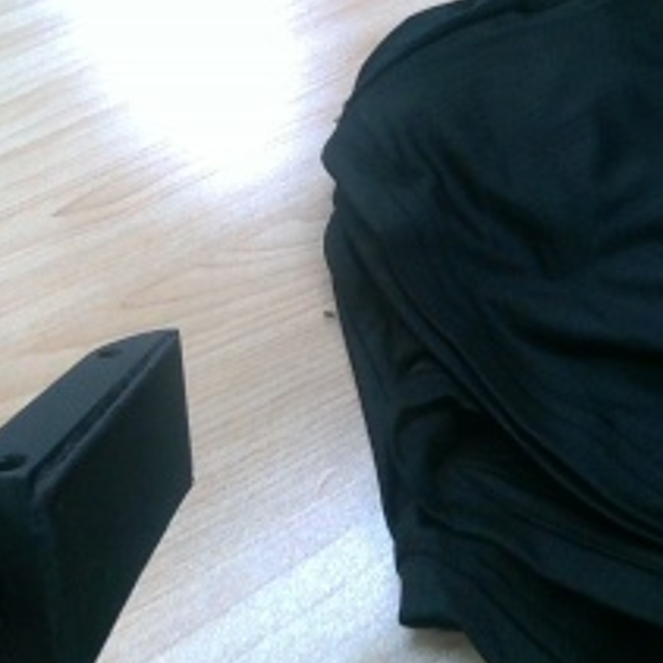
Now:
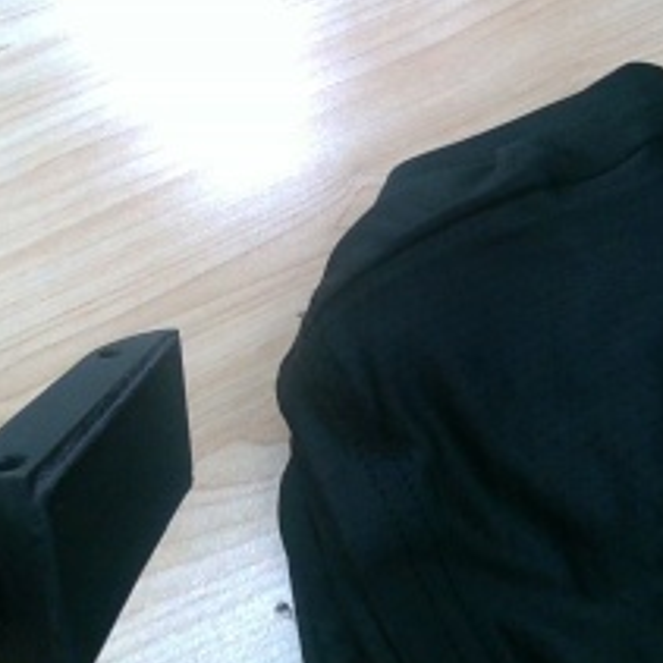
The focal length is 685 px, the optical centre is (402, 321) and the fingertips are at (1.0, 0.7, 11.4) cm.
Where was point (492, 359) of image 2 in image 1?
[479, 120]
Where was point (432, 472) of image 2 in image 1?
[437, 194]
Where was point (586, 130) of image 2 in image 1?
out of view
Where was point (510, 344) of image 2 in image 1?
[491, 109]
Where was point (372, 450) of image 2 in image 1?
[393, 183]
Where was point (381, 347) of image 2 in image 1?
[397, 114]
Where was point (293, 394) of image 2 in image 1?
[335, 154]
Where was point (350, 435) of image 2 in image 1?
[377, 175]
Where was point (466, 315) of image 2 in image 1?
[460, 92]
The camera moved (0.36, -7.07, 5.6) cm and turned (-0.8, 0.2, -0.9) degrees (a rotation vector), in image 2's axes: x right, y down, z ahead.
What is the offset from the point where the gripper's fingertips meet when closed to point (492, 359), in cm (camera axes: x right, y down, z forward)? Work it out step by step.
In image 1: (479, 120)
Lens distortion: small
Corrected for the turn = (479, 120) rotated by (0.8, -0.2, 0.9) degrees = (480, 111)
Shift in y = 111 - 359 = -248 px
Pixels from centre = 111 - 321 = -210 px
Depth = (focal length * move down - pixels from centre * move ahead) / shift = (685 * (-7.07) - (-210) * 5.6) / (-248) = (-4842.95 - (-1176)) / (-248) = -3666.95 / (-248) = 14.8 cm
Right of the camera = (x - centre x) * depth / focal length = (492 - 402) * 14.8 / 685 = 1.9 cm
Down from the camera = (y - centre y) * depth / focal length = (359 - 321) * 14.8 / 685 = 0.8 cm
Offset = (right, down, depth) - fingertips = (1.9, 0.8, 14.8) - (1.0, 0.7, 11.4) = (0.9, 0.1, 3.4) cm
Is that point where the fingertips would close? no
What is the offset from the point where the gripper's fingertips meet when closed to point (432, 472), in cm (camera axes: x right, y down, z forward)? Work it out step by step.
In image 1: (437, 194)
Lens distortion: small
Corrected for the turn = (437, 194) rotated by (0.8, -0.2, 0.9) degrees = (437, 185)
Shift in y = 185 - 472 = -287 px
Pixels from centre = 185 - 321 = -136 px
Depth = (focal length * move down - pixels from centre * move ahead) / shift = (685 * (-7.07) - (-136) * 5.6) / (-287) = (-4842.95 - (-761.6)) / (-287) = -4081.35 / (-287) = 14.2 cm
Right of the camera = (x - centre x) * depth / focal length = (432 - 402) * 14.2 / 685 = 0.6 cm
Down from the camera = (y - centre y) * depth / focal length = (472 - 321) * 14.2 / 685 = 3.1 cm
Offset = (right, down, depth) - fingertips = (0.6, 3.1, 14.2) - (1.0, 0.7, 11.4) = (-0.4, 2.4, 2.8) cm
Is that point where the fingertips would close? no
